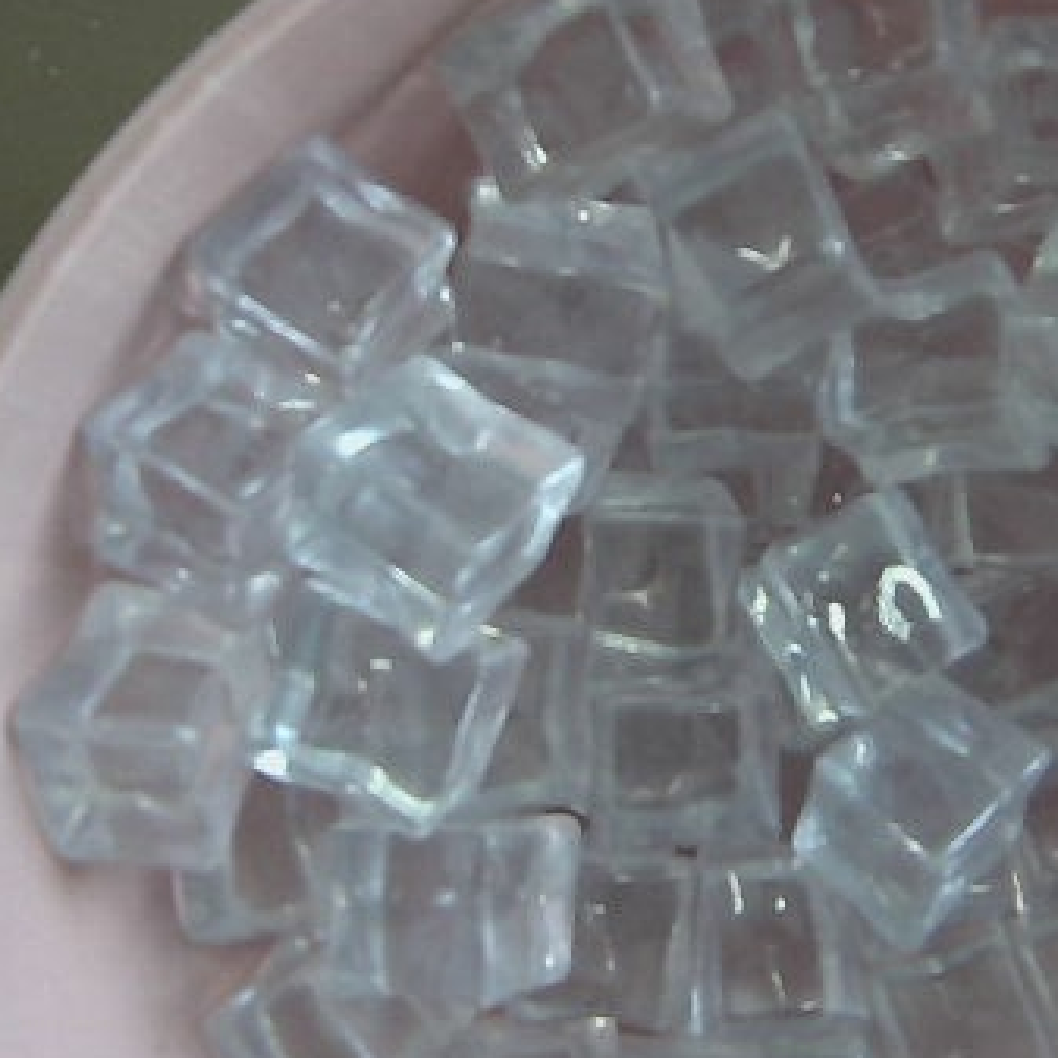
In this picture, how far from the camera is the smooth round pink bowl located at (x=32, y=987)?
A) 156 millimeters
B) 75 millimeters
A) 156 millimeters
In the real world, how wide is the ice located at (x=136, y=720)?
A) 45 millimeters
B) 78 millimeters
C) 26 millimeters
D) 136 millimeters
C) 26 millimeters
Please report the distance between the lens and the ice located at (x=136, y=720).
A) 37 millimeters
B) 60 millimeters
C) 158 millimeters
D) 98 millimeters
C) 158 millimeters
